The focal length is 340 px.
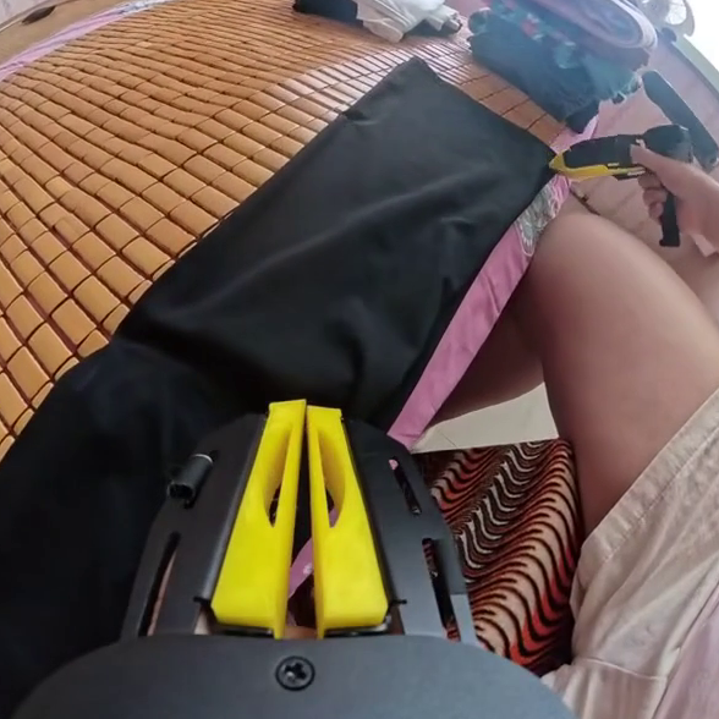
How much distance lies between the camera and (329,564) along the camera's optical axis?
2.56 inches

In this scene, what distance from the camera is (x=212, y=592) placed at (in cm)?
5.4

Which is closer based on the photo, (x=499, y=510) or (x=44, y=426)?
(x=44, y=426)

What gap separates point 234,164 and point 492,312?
0.970 ft

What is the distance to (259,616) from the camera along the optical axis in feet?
0.170

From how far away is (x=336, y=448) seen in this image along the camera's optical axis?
9.9 centimetres

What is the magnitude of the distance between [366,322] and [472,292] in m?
0.125

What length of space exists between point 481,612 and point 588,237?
0.386 metres

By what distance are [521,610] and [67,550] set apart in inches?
13.46

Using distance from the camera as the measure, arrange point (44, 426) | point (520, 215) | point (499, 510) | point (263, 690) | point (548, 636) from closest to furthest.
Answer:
point (263, 690)
point (44, 426)
point (548, 636)
point (499, 510)
point (520, 215)

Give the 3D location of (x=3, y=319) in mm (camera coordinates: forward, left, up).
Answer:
(186, 292, 45)

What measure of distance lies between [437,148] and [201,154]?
0.254 m

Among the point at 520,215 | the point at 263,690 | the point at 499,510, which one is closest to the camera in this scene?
the point at 263,690

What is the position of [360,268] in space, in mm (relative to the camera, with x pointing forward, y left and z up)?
(267, -1, 71)

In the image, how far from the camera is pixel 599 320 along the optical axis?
296 mm

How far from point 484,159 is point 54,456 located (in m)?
0.514

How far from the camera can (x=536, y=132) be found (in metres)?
0.479

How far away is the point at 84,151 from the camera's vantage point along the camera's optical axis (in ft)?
0.903

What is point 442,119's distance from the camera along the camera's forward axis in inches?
15.08

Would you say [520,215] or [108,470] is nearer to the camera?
[108,470]

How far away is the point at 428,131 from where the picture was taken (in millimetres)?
364

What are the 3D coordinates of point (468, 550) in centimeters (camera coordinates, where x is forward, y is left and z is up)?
(28.6, -10.8, -17.5)

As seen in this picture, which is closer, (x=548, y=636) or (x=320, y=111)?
(x=548, y=636)
